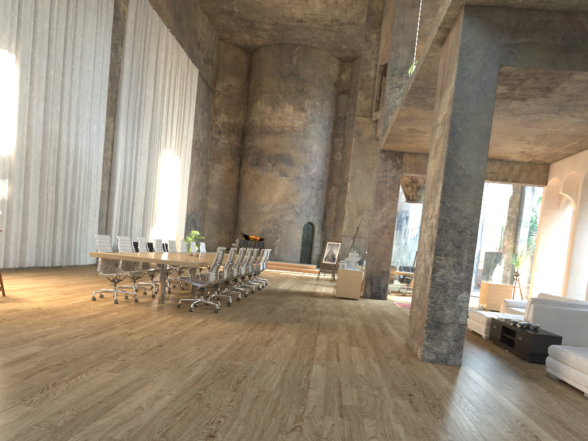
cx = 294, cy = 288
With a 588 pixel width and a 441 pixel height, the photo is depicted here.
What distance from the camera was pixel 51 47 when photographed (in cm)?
1150

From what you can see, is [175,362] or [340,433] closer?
[340,433]

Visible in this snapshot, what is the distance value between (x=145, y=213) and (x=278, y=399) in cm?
1584

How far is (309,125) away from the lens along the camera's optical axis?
26.5 meters

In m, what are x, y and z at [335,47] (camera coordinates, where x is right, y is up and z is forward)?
(2.14, 12.39, 25.91)

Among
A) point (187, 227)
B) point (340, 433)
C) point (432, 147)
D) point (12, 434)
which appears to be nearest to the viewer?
point (12, 434)

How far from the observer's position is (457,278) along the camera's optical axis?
5553 mm

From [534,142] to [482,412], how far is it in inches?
344

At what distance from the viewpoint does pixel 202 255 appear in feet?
36.7

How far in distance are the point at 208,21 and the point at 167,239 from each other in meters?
11.2

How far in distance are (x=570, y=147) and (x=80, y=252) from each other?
12.3m

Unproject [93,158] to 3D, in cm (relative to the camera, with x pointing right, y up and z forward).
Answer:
(-556, 361, 1401)

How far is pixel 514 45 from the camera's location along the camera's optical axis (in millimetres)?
5334

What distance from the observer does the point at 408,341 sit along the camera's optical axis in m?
6.59

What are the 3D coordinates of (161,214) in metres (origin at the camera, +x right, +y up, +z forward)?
(-5.20, 2.92, 19.81)

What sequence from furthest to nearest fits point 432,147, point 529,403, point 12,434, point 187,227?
point 187,227 → point 432,147 → point 529,403 → point 12,434

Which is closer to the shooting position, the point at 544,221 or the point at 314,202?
the point at 544,221

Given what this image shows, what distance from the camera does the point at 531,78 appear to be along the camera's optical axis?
5.63 metres

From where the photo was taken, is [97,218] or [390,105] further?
[97,218]

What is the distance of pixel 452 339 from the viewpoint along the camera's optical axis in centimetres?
560

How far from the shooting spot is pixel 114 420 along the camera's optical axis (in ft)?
9.77

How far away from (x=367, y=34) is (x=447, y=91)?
52.0 feet

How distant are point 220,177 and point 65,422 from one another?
25594mm
